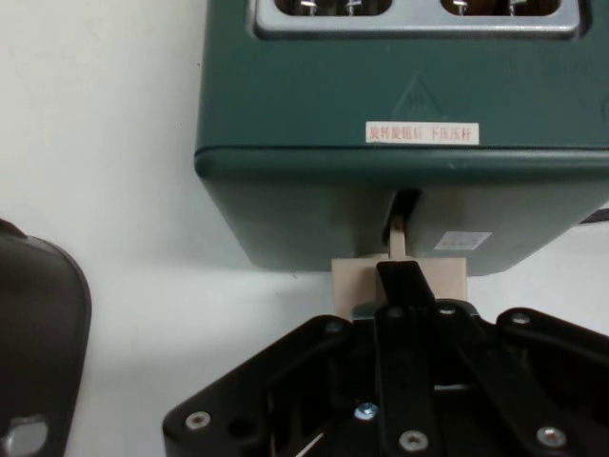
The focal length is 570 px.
Q: Is point (356, 127) set back farther from the camera than the beige lever at (347, 280)? Yes or no?
A: No.
Q: Is point (324, 204) set back farther from the camera than point (172, 393)? Yes or no?
A: No.
Q: Is point (594, 115) set back farther from the camera than point (160, 269)? Yes or no?
A: No.
Q: Is point (204, 129) set back farther from the camera than point (69, 210)? Yes or no?
A: No.
Q: What's the straight distance from the beige lever at (347, 280) over to point (69, 210)? Report lengths in mm.
A: Around 182 millimetres.
